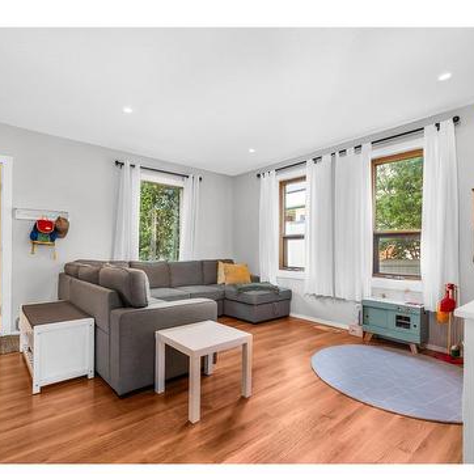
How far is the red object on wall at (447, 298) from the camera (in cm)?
285.0
